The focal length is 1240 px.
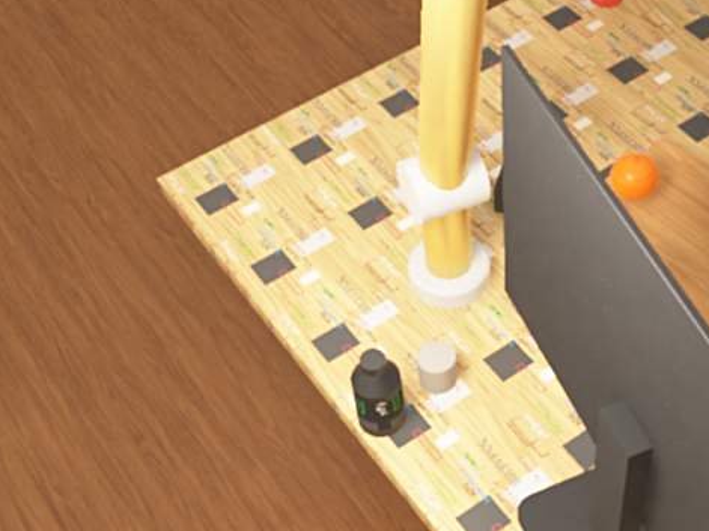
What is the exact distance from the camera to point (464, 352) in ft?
4.962

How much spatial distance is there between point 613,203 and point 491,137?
0.766m

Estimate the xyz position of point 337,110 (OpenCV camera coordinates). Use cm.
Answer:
(-2.4, -22.6, 180.7)

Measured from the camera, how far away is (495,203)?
5.374ft

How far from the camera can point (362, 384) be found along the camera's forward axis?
138.6cm

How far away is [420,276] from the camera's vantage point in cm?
155.1

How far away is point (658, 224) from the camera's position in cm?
160.8

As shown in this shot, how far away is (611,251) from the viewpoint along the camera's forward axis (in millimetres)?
1024

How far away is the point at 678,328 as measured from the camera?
3.087ft

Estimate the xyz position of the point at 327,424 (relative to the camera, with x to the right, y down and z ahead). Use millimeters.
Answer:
(-50, 296, 2314)

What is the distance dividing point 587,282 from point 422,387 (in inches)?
16.43

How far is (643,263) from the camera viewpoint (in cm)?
96.5

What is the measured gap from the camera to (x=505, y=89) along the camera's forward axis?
1152 millimetres

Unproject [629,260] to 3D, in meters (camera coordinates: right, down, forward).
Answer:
(0.223, -0.004, 0.991)
